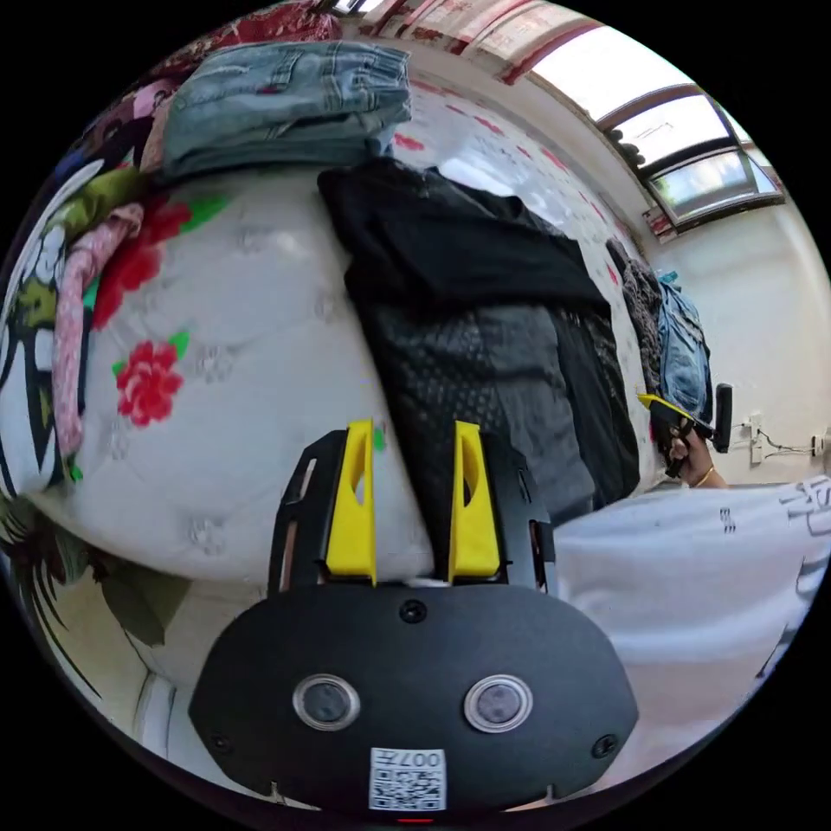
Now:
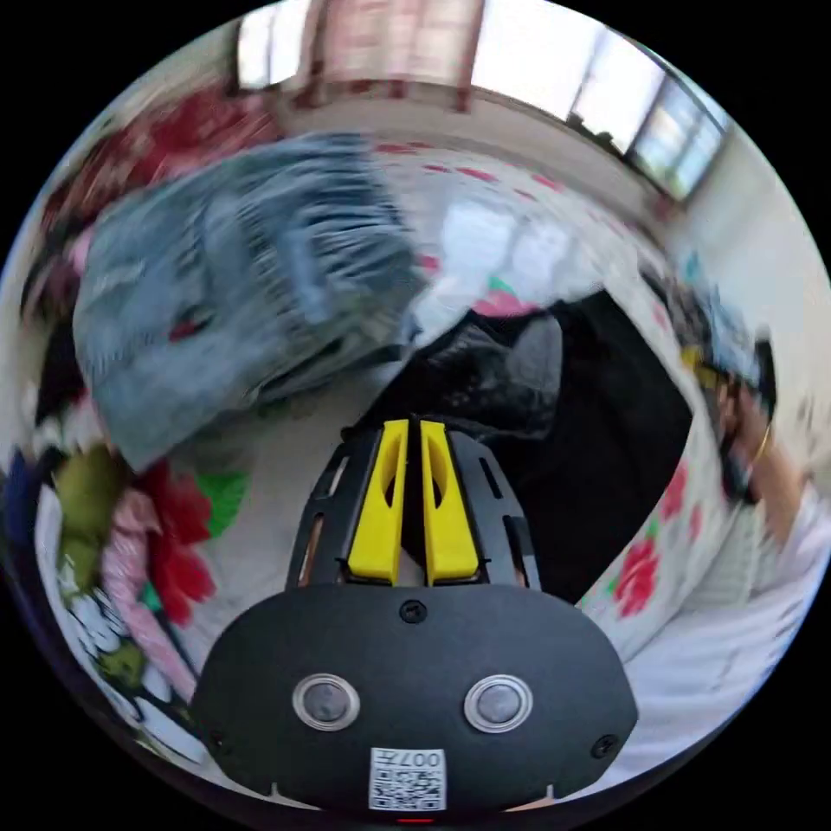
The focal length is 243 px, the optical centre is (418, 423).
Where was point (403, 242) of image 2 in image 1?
[404, 89]
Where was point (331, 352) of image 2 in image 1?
[341, 120]
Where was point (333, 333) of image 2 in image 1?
[347, 109]
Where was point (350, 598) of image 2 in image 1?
on the gripper
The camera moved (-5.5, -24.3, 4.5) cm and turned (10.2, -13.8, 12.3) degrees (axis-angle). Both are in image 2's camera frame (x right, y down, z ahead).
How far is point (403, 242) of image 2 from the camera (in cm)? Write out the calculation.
Same point in image 1: (404, 89)
Lens distortion: too large to triangulate
Depth by eye ≈ 14.4 cm
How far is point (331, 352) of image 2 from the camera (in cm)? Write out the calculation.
Same point in image 1: (341, 120)
Lens distortion: too large to triangulate
Depth by eye ≈ 17.0 cm
